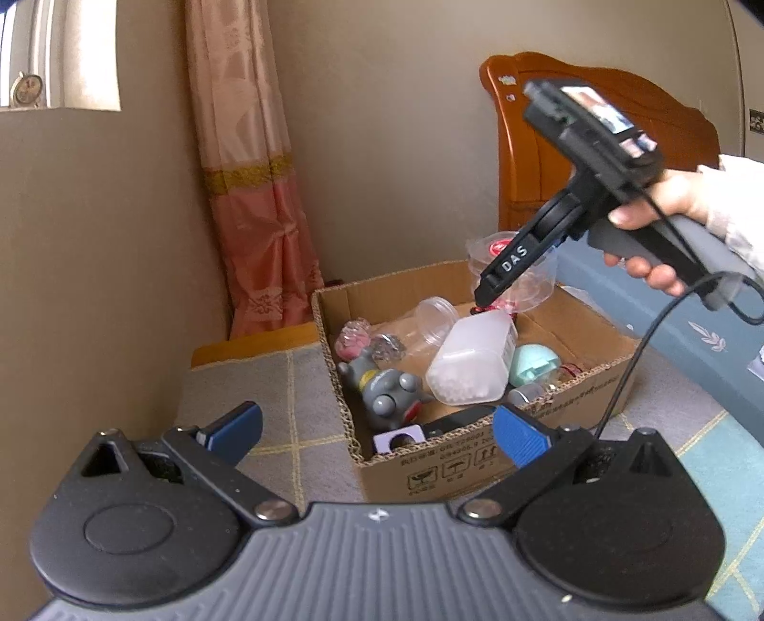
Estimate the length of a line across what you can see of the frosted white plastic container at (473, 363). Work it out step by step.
True span ≈ 6.3 cm
Edge pixels: (439, 349), (510, 365)
Apparent span = sqrt((510 - 439)^2 + (365 - 349)^2) = 73 px
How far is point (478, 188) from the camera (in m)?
1.228
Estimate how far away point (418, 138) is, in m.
1.095
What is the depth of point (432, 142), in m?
1.112
